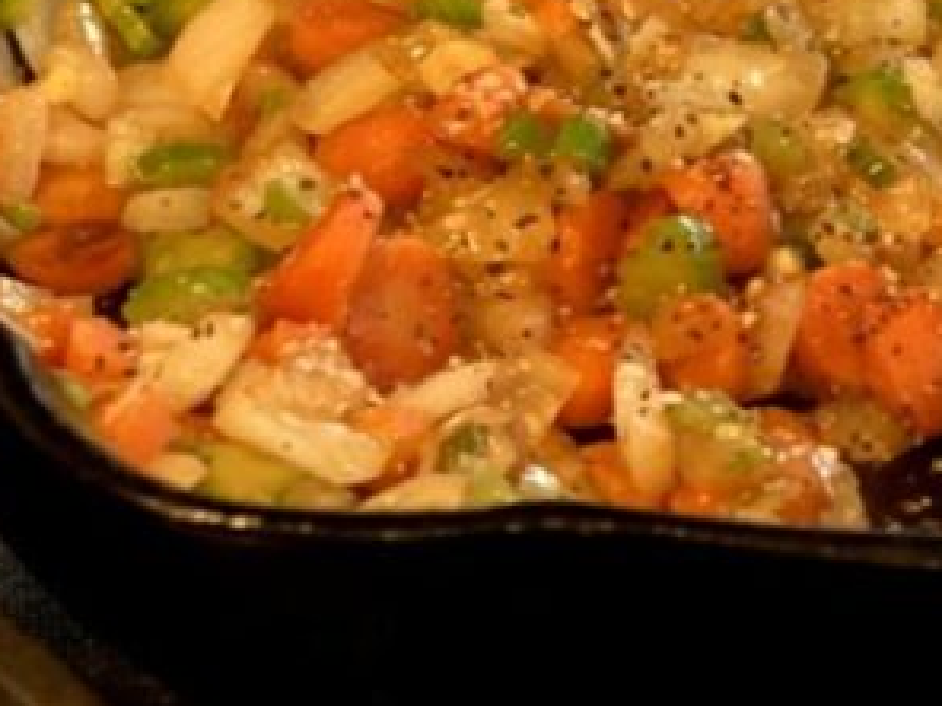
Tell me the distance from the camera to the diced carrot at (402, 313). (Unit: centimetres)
49.8
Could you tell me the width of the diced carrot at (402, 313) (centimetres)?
1.6
